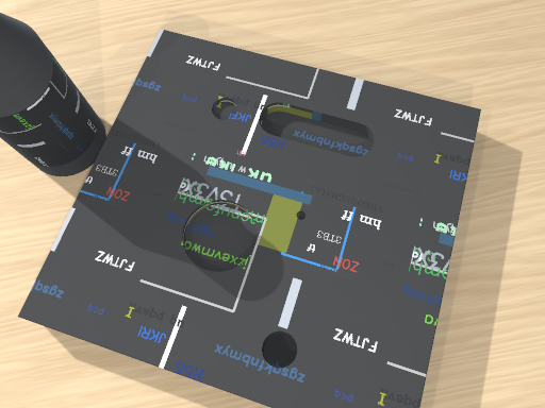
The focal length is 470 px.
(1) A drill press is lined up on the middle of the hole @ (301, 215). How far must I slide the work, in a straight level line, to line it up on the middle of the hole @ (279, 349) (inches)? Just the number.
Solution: 3
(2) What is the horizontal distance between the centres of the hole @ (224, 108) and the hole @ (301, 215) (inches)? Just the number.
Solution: 3
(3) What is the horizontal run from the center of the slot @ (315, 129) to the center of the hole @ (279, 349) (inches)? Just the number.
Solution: 5
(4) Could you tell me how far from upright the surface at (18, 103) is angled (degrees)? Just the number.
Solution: 0
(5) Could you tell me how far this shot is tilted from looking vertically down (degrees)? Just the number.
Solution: 20
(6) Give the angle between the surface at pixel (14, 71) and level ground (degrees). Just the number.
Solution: 64
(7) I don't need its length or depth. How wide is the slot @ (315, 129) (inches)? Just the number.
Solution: 1
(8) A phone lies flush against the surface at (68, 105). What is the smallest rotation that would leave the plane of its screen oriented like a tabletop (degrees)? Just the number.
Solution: 90
